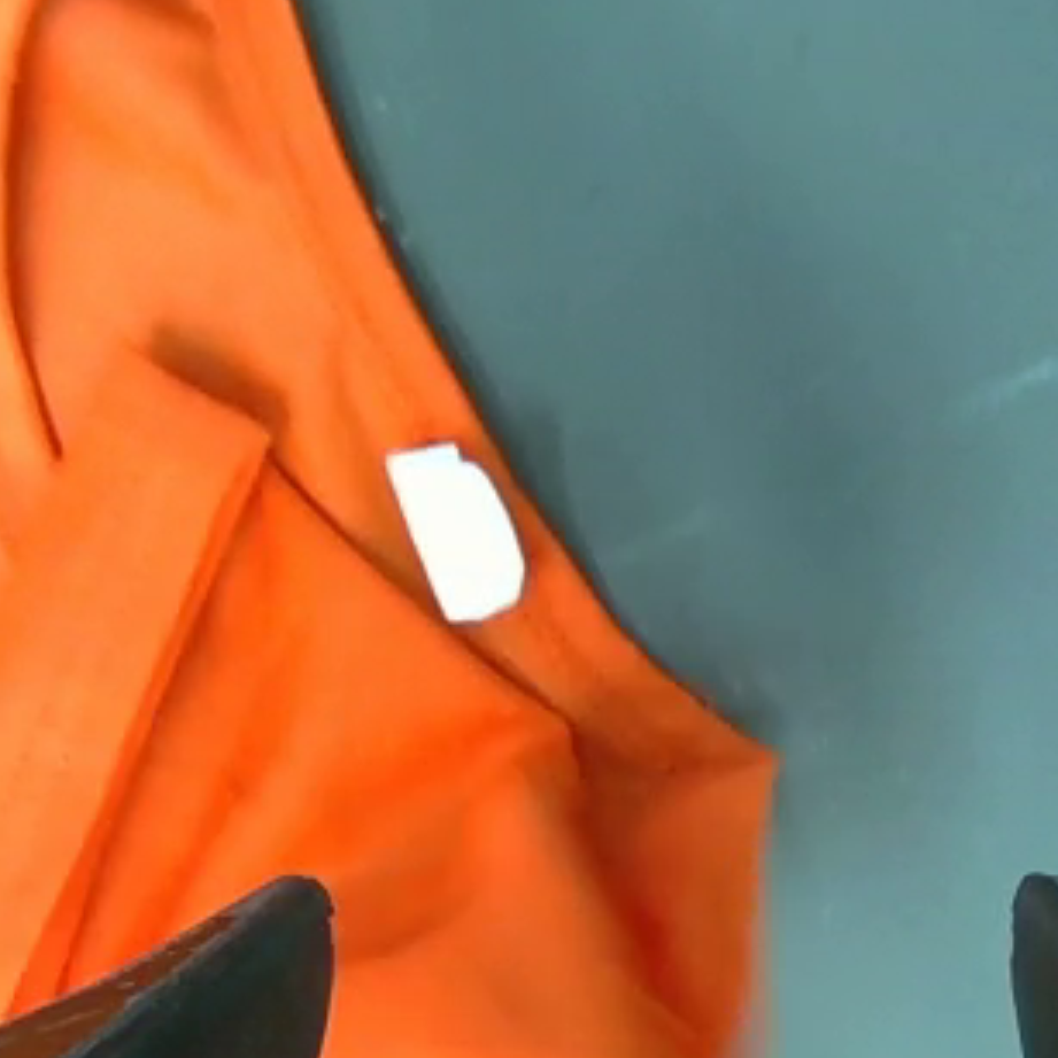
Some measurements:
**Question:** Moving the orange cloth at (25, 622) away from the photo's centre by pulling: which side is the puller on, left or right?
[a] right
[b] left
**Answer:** [b] left

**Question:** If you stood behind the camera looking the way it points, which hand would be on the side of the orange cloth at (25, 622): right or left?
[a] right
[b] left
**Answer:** [b] left

